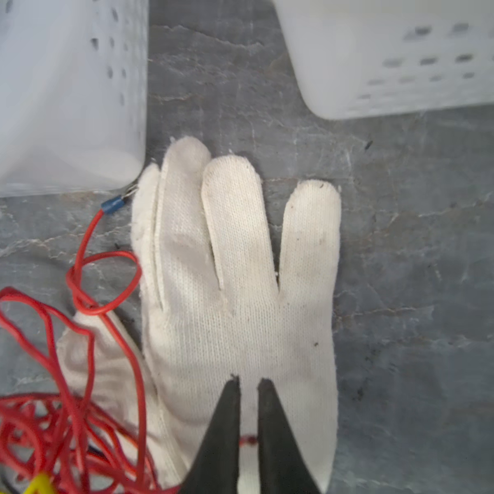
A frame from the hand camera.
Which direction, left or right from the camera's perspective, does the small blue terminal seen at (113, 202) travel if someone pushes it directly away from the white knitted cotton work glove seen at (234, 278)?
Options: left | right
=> left
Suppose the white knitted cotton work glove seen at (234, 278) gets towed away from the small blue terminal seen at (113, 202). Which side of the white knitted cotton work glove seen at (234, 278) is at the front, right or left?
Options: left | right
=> right
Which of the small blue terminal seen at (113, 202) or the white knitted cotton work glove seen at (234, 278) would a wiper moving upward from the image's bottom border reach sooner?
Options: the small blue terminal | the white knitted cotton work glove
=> the white knitted cotton work glove
